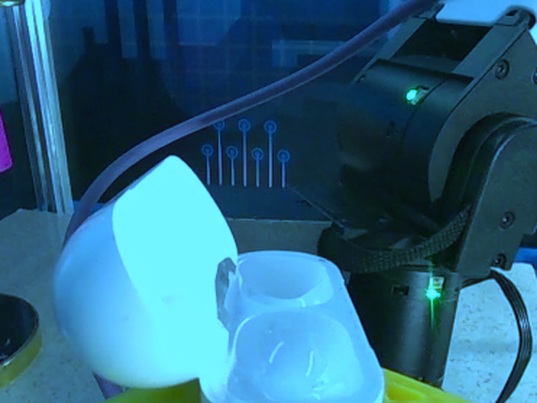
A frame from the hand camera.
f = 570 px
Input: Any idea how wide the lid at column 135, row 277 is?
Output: roughly 2.1 cm
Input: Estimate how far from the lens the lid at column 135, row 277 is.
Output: roughly 6.0 cm
